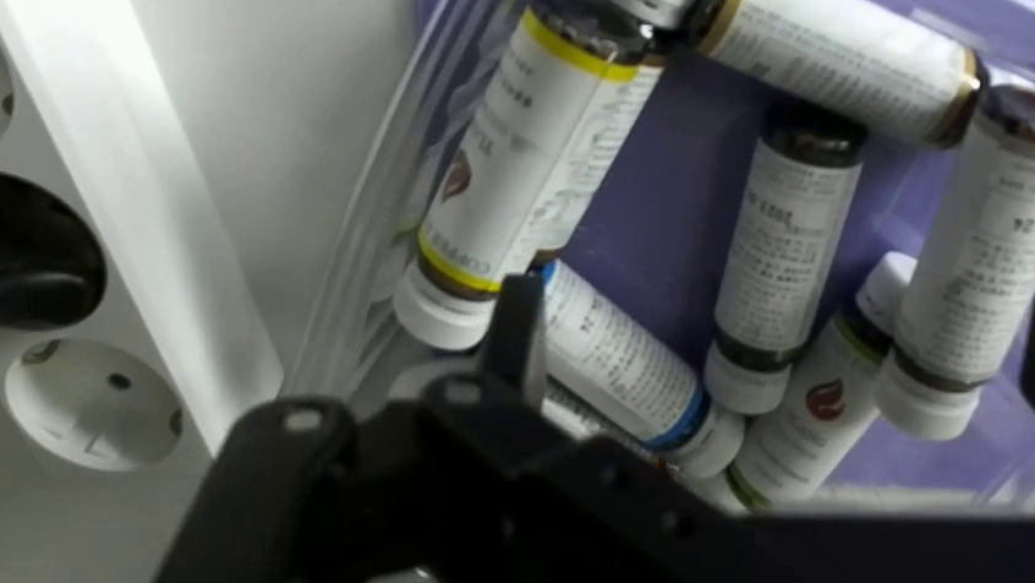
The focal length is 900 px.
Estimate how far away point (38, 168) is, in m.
0.18
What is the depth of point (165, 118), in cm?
21.3
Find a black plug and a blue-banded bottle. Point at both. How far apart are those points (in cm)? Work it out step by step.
Black plug: at (5, 246), depth: about 18.0 cm
Blue-banded bottle: at (625, 359), depth: about 22.5 cm
Gap in the image plane: about 12.8 cm
Depth gap = 22.5 - 18.0 = 4.5 cm
Straight-line distance = sqrt(gap in the image plane^2 + depth gap^2) = sqrt(12.8^2 + 4.5^2) = 13.6 cm
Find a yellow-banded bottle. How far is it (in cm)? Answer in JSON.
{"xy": [532, 157], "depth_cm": 16.9}
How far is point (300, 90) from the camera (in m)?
0.21
